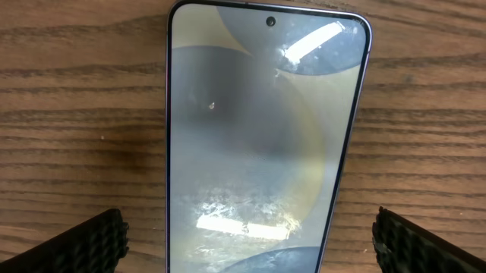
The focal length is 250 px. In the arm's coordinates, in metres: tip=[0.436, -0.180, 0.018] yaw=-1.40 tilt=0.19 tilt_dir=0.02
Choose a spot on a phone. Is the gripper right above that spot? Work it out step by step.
Phone: pixel (261, 144)
Going straight down, the gripper lands at: (240, 199)
Error right in the image: about 0.010 m
Error up in the image: about 0.027 m
Image right, in the arm's axes = (cos(yaw), sin(yaw)) = (cos(-1.40), sin(-1.40)) = (0.170, -0.985)
Image up, in the arm's axes = (-sin(yaw), cos(yaw)) = (0.985, 0.170)
Move = error right * image right + error up * image up = 0.010 * (0.170, -0.985) + 0.027 * (0.985, 0.170) = (0.028, -0.005) m
Goal = tip + move = (0.436, -0.180) + (0.028, -0.005) = (0.464, -0.185) m
Length of the move = sqrt(0.028^2 + (-0.005)^2) = 0.028 m
Lined up (within 0.02 m)? 0.028 >= 0.02, so no
